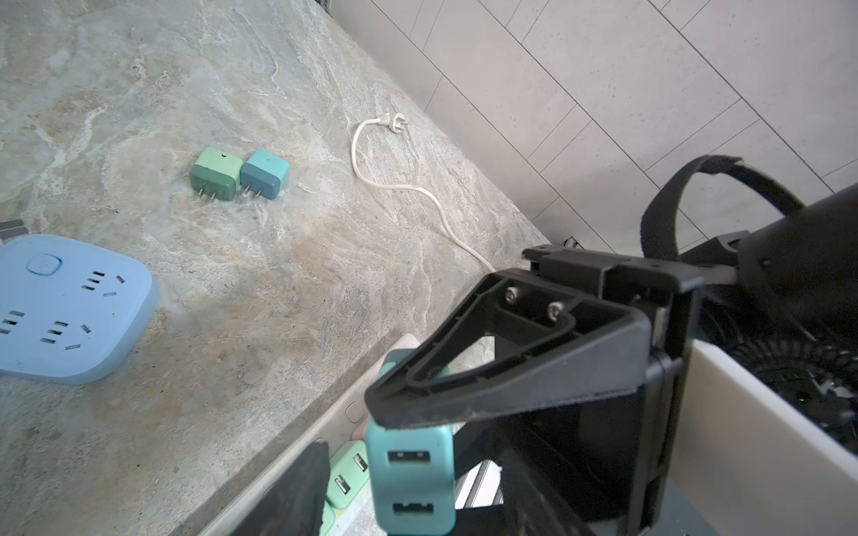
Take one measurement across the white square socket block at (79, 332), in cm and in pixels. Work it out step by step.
Physical size ≈ 10.9 cm
Opposite edges: (79, 241), (79, 383)
Apparent size = 383 - 241 = 142 px
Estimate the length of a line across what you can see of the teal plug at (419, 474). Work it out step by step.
Physical size ≈ 2.5 cm
Opposite edges: (371, 476), (453, 473)
Apparent size = √((453 - 371)² + (476 - 473)²) = 82 px
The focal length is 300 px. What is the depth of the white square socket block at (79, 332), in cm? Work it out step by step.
Distance = focal length · physical size / apparent size = 300 · 10.9 / 142 = 23.0 cm
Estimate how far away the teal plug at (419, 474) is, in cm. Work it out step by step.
Distance = focal length · physical size / apparent size = 300 · 2.5 / 82 = 9.1 cm
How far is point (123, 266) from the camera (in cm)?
25.3
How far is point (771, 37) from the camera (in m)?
0.384
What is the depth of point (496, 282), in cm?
13.4
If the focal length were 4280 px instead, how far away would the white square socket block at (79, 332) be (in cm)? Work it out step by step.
Distance = focal length · physical size / apparent size = 4280 · 10.9 / 142 = 328.5 cm
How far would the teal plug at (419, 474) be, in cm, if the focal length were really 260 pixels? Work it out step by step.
Distance = focal length · physical size / apparent size = 260 · 2.5 / 82 = 7.9 cm
